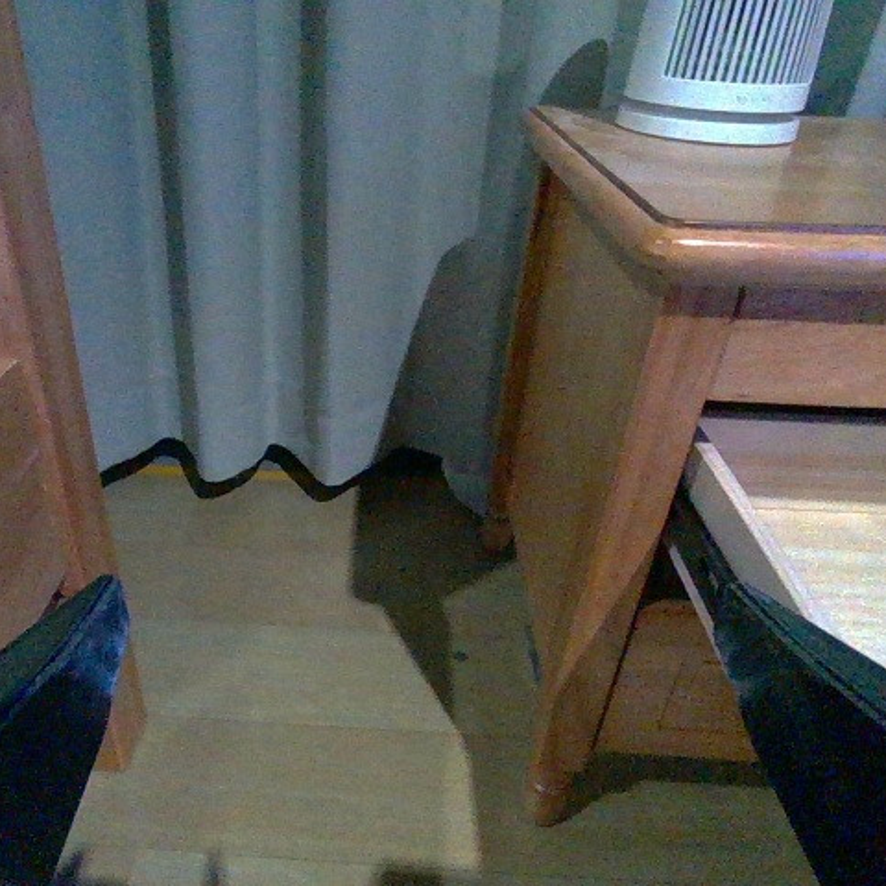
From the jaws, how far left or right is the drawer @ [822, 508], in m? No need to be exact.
right: 0.23 m
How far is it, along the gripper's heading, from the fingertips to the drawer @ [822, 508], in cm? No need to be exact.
roughly 23 cm
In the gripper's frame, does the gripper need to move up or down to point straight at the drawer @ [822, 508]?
down
